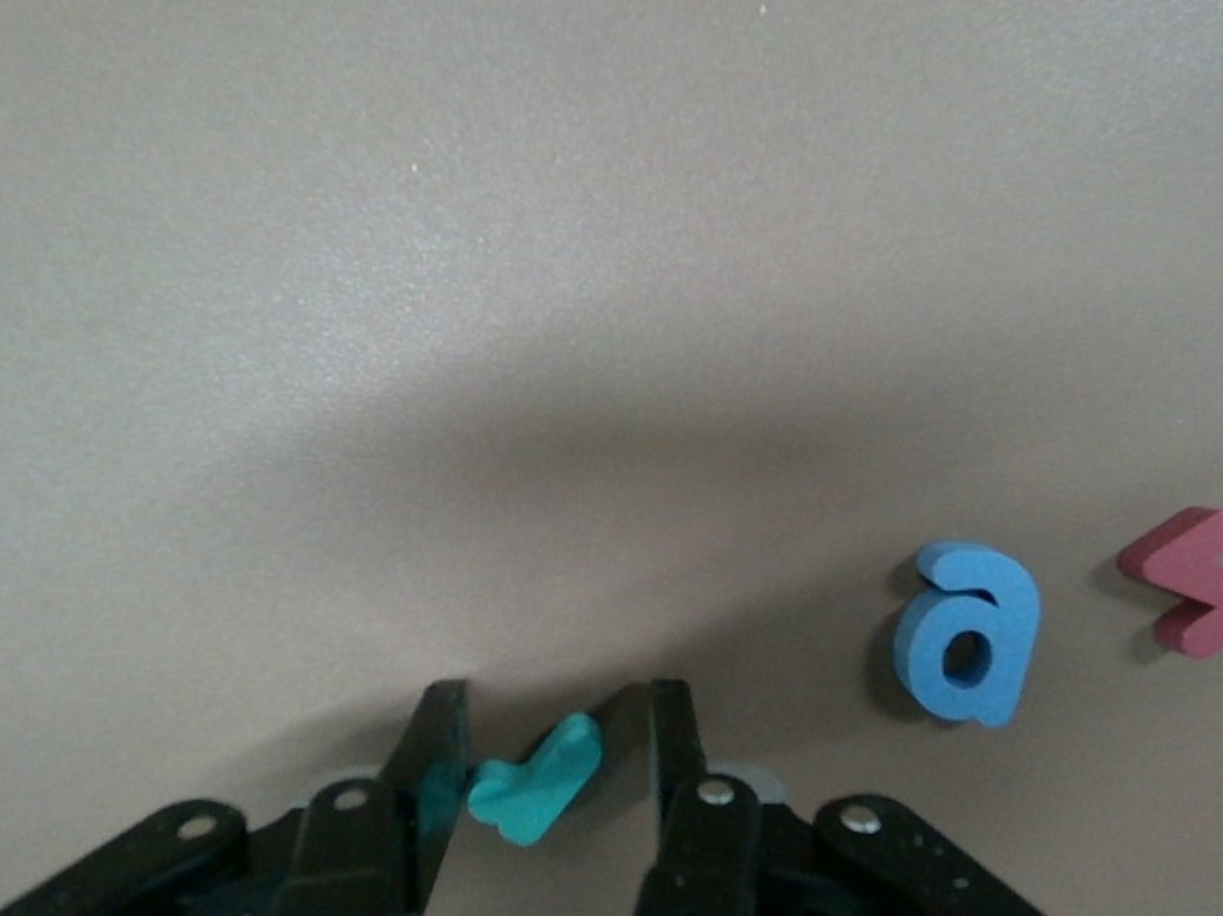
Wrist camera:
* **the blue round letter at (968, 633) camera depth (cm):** 15.9
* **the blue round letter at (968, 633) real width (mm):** 25
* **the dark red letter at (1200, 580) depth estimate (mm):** 155
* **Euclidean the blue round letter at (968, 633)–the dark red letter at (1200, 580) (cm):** 4.5
